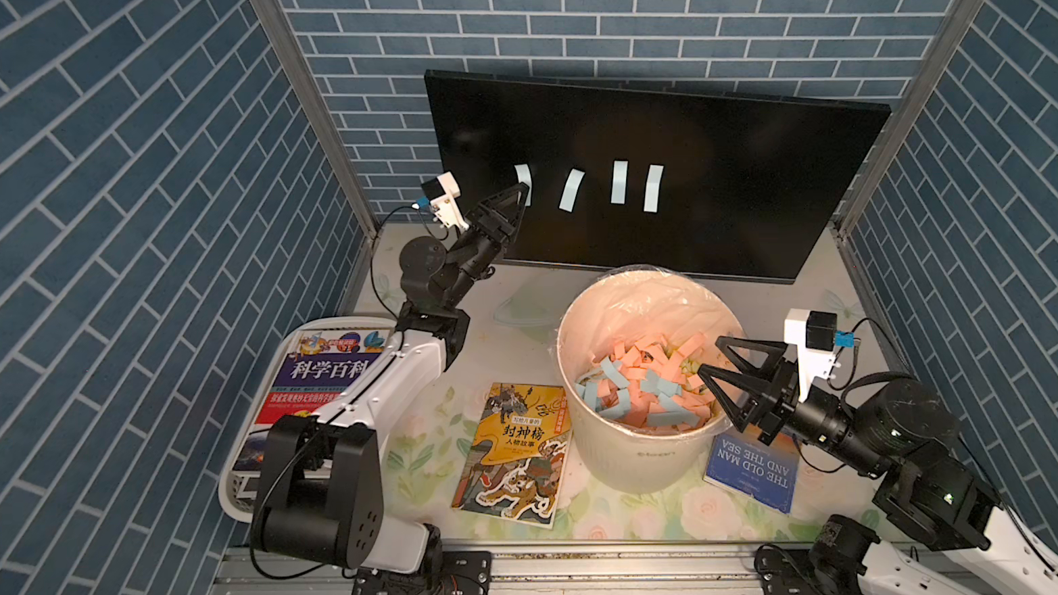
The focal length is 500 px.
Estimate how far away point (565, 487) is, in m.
0.838
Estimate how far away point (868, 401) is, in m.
0.483
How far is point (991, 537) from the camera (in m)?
0.457
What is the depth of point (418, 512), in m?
0.814
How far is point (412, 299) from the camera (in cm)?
62.6
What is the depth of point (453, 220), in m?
0.710
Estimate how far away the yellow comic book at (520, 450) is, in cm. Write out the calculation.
True size ≈ 16.9 cm
Edges: (474, 440), (565, 459)
Size in the image = √((565 − 474)² + (459 − 440)²) = 93 px
Distance = focal length × true size ÷ size in the image = 500 × 16.9 ÷ 93 = 90.9 cm
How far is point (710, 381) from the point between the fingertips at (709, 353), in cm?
4.0
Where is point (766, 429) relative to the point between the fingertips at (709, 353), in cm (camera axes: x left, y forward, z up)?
-4.6, -5.8, -6.9
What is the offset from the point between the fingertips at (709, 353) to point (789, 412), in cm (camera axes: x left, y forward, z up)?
-6.1, -8.0, -4.5
